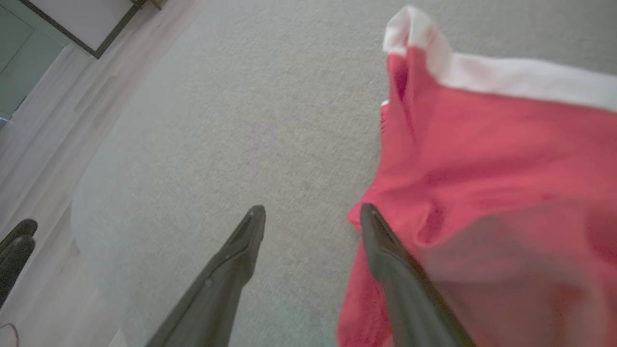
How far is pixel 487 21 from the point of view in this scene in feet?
0.548

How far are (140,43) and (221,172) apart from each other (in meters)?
1.917

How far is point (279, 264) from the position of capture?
165mm

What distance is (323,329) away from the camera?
140 mm

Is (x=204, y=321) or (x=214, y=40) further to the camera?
(x=214, y=40)

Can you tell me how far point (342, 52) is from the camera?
0.211 metres

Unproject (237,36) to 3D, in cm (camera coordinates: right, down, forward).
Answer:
(-9.3, -20.4, 30.6)

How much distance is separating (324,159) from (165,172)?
0.631 ft

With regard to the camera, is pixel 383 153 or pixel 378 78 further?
pixel 378 78

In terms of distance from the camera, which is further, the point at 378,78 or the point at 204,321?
the point at 378,78

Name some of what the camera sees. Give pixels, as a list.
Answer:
- red garment [481, 158]

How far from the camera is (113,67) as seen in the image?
1582 mm

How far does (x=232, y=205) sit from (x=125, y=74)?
1828mm

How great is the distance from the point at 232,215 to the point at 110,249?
0.199 m

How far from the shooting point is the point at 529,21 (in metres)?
0.155

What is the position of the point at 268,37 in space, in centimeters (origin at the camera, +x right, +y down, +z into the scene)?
(-4.7, -18.1, 27.3)

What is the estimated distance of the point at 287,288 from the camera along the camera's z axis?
0.157 meters

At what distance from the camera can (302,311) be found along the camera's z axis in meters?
0.148
